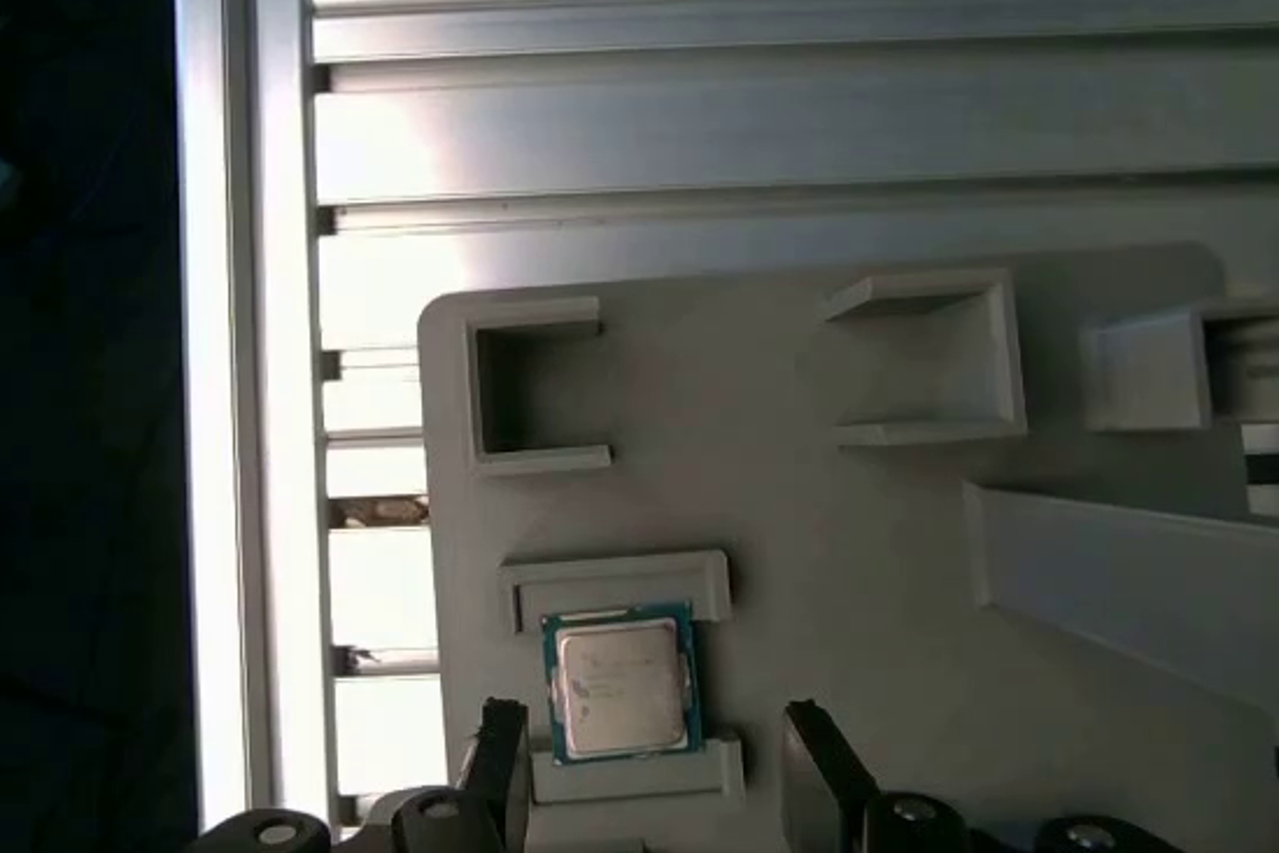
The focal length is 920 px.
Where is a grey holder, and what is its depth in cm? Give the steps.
Position in the image: (1186, 392)
Edge pixels: (1197, 306), (1206, 427)
Size in pixels = sqrt((1206 - 1197)^2 + (427 - 306)^2) = 121 px
Real size: about 2.7 cm
Distance = focal length * real size / size in pixels = 920 * 2.7 / 121 = 20.5 cm
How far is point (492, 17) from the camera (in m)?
0.255
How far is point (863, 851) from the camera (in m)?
0.100
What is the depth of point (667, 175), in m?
0.253
